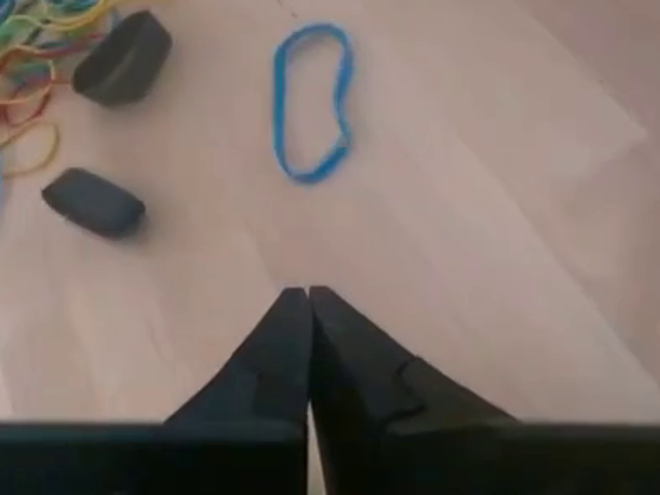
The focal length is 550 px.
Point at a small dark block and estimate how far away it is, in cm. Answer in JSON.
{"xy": [86, 199], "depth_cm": 24.7}
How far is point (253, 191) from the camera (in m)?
0.234
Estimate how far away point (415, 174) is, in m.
0.208
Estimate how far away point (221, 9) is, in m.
0.269
